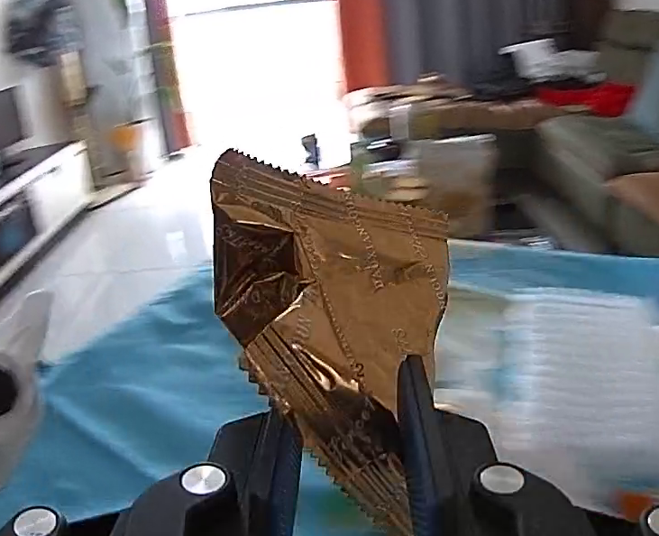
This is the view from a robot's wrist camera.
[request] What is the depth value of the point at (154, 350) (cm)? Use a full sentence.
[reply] In camera coordinates, the point at (154, 350) has a depth of 36.1 centimeters.
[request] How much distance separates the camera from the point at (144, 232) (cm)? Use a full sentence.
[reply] The estimated depth of the point at (144, 232) from the camera is 270.0 centimeters.
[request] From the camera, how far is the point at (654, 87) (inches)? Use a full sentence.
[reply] The point at (654, 87) lies at roughly 76.7 inches from the camera.
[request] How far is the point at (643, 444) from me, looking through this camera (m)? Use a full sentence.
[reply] From the lens, the point at (643, 444) is about 0.187 meters away.
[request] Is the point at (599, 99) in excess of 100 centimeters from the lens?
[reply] yep
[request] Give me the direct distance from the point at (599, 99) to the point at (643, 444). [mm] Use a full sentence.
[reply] The point at (599, 99) and the point at (643, 444) sit about 2567 millimeters from each other.
